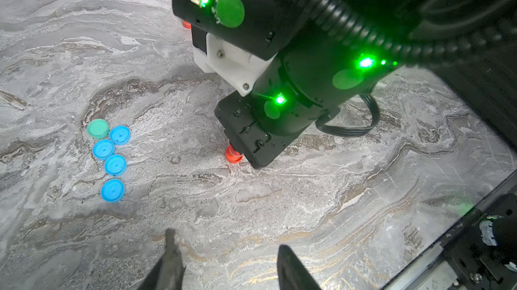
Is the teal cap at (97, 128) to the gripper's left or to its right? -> left
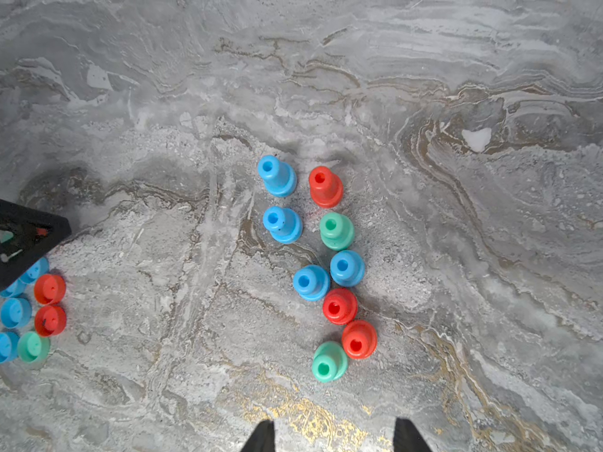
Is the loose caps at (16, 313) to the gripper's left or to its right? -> left
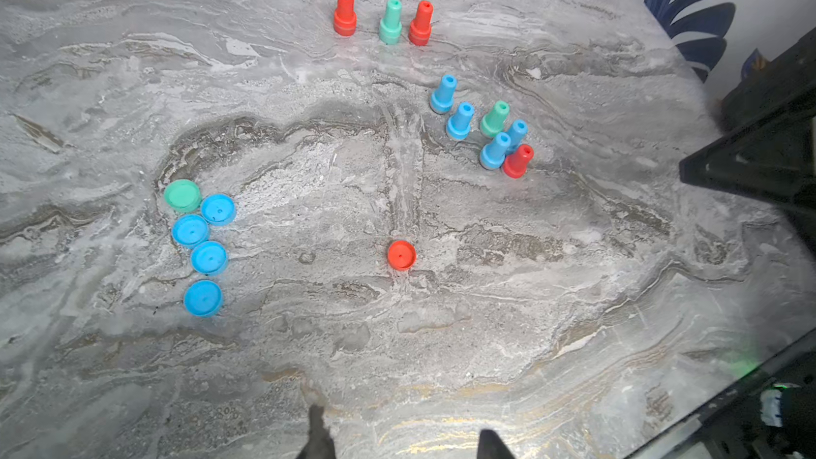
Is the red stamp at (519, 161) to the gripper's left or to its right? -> right
